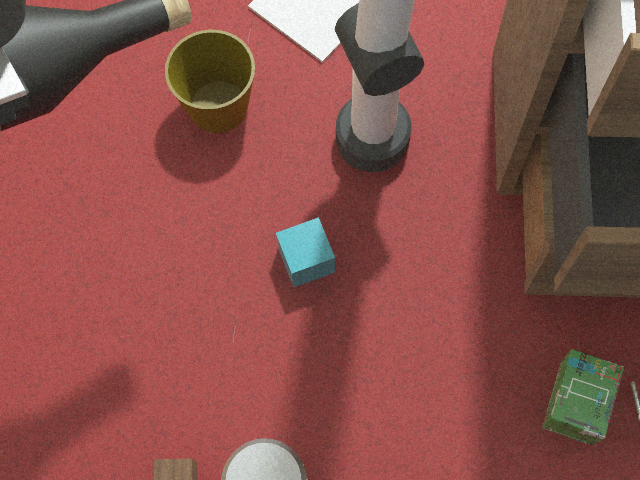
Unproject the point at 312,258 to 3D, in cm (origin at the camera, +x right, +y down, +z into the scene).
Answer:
(-0.7, 1.7, 94.4)

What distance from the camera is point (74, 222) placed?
39.55 inches

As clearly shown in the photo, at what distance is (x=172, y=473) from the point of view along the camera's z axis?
2.907ft

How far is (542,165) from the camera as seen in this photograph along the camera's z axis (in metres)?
0.898

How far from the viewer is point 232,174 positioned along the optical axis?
1.019 metres

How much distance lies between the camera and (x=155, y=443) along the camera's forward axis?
0.930 metres

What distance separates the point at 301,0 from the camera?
108.1 cm

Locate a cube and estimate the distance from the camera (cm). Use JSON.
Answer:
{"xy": [306, 252], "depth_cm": 94.6}

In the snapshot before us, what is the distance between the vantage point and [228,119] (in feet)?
3.285

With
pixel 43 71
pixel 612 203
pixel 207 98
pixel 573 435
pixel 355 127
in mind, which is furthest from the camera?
pixel 207 98

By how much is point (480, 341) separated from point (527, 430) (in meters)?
0.090

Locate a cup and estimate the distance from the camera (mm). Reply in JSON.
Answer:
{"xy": [212, 78], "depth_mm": 1046}

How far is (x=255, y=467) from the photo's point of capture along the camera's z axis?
801mm

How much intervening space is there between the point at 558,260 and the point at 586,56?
166 mm

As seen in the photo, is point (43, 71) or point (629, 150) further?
point (629, 150)

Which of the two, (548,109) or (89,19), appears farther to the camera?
(548,109)

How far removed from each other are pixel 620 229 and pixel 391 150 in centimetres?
31.7

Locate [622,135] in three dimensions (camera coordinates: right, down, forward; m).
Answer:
(0.207, -0.071, 0.715)

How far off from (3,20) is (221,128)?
1.452 ft
